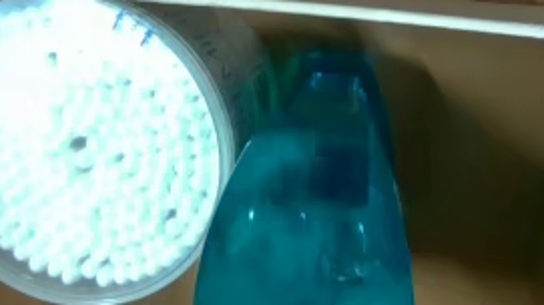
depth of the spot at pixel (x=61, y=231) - 17 centimeters
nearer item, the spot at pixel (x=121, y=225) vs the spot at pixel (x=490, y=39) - The spot at pixel (x=121, y=225)
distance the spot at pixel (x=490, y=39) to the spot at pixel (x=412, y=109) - 4 centimeters
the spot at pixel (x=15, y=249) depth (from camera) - 18 centimeters
